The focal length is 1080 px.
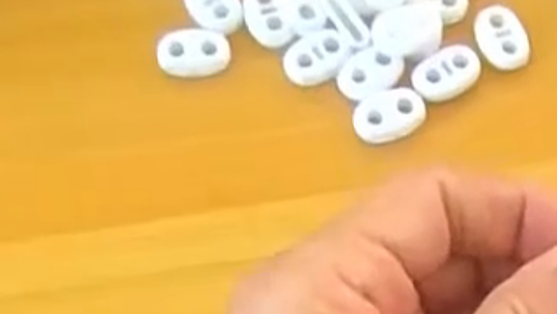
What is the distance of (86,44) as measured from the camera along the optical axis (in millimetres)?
353

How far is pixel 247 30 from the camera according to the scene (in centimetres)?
35.3

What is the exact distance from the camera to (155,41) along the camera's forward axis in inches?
13.85

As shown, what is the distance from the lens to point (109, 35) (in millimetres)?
355

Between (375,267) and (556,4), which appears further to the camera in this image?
(556,4)

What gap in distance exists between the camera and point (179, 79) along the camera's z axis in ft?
1.141

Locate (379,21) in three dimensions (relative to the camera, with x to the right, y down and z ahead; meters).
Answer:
(0.032, -0.043, 0.348)

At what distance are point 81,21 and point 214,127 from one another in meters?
0.056

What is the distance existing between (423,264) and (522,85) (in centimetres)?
13.6

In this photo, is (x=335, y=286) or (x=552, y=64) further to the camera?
(x=552, y=64)

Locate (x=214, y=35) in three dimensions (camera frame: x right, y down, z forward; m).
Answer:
(-0.020, -0.038, 0.352)

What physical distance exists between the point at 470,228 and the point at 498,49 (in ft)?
0.424

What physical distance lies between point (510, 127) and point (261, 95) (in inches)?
3.12

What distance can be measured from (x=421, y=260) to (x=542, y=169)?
121 millimetres

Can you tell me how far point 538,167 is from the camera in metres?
0.335

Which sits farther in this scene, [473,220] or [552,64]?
[552,64]

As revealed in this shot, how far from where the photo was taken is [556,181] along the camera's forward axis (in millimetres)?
333

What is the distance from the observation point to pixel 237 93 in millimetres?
346

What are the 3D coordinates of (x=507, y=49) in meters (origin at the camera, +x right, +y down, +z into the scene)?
(0.073, -0.034, 0.346)

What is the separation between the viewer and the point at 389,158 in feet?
1.100

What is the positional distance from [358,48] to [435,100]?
0.098 feet
